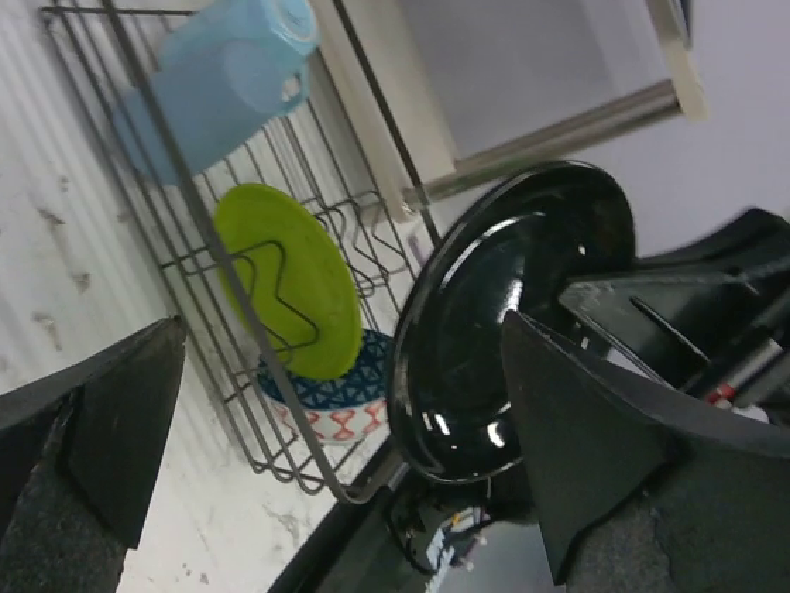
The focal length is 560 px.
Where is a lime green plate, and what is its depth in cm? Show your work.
Position in the image: (256, 215)
Edges: (251, 184), (342, 374)
Apparent size = √((342 - 251)² + (374 - 184)²) = 211 px
Physical size ≈ 14.5 cm
Depth = focal length · physical size / apparent size = 560 · 14.5 / 211 = 38.5 cm
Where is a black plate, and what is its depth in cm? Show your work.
Position in the image: (553, 225)
Edges: (402, 450), (612, 179)
Apparent size = √((612 - 402)² + (450 - 179)²) = 343 px
Physical size ≈ 14.3 cm
Depth = focal length · physical size / apparent size = 560 · 14.3 / 343 = 23.3 cm
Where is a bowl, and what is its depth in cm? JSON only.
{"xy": [346, 405], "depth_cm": 37.4}
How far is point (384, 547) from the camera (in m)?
0.526
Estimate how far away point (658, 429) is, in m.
0.073
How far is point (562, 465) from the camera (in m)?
0.106
